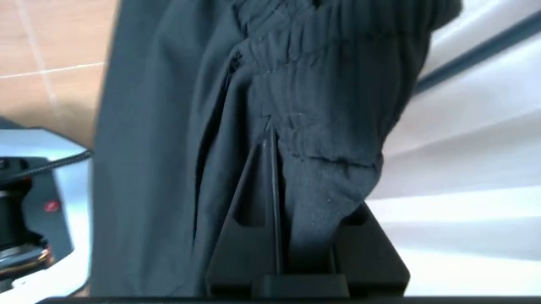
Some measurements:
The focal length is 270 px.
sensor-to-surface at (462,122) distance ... 636 millimetres.
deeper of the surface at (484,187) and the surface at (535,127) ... The surface at (484,187).
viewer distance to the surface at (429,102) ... 666 millimetres.
